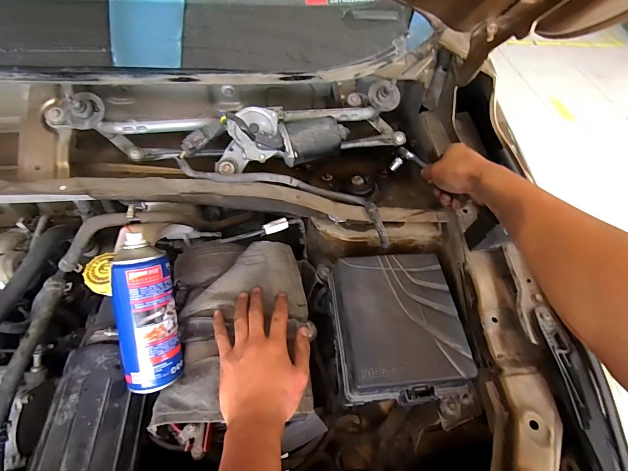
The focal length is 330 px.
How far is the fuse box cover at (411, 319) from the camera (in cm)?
46.5
